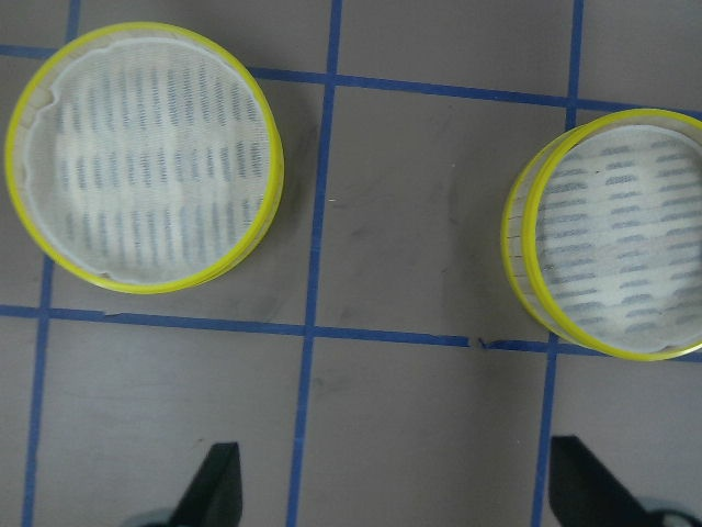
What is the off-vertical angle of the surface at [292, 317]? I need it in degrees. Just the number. 90
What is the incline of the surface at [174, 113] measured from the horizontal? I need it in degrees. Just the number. 6
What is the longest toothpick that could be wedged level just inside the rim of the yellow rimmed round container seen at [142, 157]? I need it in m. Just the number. 0.212
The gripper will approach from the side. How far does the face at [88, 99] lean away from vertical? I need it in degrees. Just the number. 67
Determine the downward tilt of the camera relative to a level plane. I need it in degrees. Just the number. 87
